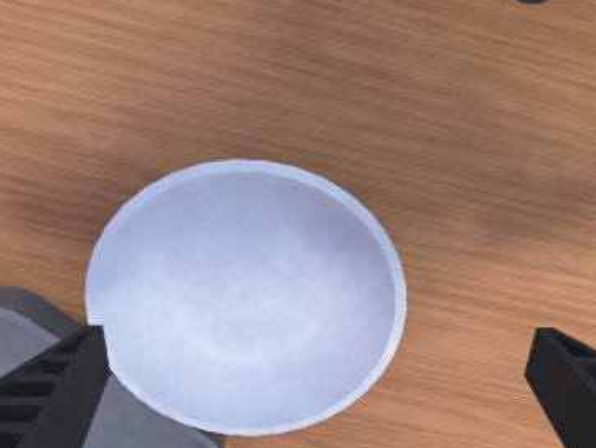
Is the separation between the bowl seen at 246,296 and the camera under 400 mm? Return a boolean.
True

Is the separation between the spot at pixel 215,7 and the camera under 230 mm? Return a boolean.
True

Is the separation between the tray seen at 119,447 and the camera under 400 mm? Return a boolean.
True

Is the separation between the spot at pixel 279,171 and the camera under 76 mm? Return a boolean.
False

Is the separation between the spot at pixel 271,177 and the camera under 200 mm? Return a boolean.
True

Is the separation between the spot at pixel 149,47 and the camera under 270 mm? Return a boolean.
True

